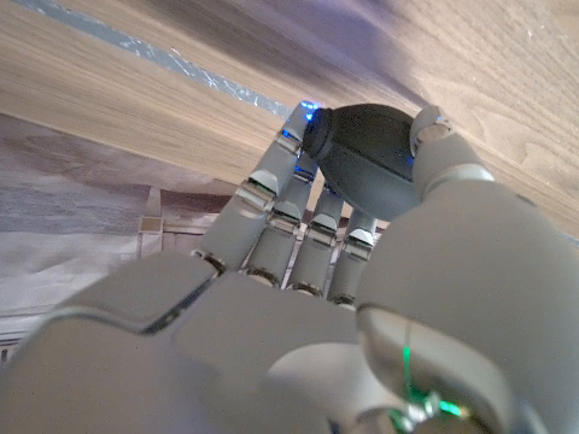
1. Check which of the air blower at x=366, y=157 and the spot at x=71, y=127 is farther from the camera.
Comparing the spot at x=71, y=127 and the air blower at x=366, y=157, the more distant object is the spot at x=71, y=127.
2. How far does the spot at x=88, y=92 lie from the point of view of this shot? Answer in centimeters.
In this image, the depth of the spot at x=88, y=92 is roughly 28.9 centimeters.
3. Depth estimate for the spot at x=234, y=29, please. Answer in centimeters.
The z-distance from the camera to the spot at x=234, y=29 is 17.4 centimeters.
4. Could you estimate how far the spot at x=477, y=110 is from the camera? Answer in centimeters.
Relative to the camera, the spot at x=477, y=110 sits at a depth of 18.2 centimeters.
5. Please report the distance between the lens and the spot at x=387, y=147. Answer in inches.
In camera coordinates, the spot at x=387, y=147 has a depth of 4.8 inches.
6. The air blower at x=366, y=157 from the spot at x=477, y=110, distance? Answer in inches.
A string stretched from the air blower at x=366, y=157 to the spot at x=477, y=110 would measure 4.9 inches.
